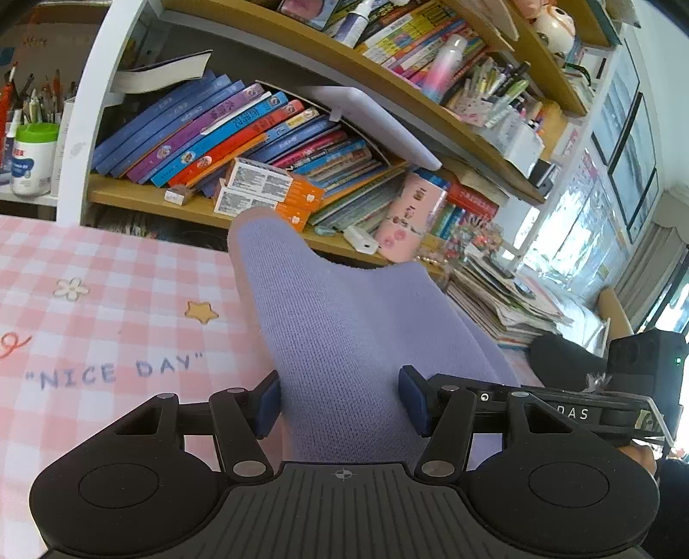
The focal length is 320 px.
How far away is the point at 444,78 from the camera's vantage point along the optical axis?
44.9cm

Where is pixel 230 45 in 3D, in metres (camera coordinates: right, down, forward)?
(-0.191, -0.418, 0.387)

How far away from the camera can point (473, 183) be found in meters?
0.670

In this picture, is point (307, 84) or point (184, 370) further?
point (307, 84)

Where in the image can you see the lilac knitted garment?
(345, 327)

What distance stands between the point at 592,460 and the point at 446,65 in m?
0.599

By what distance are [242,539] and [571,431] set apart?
0.083m

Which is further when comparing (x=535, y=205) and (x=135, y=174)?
(x=535, y=205)

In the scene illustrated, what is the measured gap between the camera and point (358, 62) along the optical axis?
14.10 inches

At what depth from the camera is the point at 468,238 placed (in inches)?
28.35

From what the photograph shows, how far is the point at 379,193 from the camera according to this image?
1.915 feet

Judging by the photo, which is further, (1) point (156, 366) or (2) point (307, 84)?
(2) point (307, 84)

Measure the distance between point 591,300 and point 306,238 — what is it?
3.055 meters

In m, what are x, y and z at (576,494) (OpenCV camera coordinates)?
(0.046, 0.039, 0.042)

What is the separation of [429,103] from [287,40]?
243 mm

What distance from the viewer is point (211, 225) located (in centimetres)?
42.2

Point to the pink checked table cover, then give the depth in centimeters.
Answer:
[108, 310], 23.5 centimeters

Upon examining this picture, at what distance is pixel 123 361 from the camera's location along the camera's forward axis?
0.674ft

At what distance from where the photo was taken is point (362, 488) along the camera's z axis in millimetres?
54
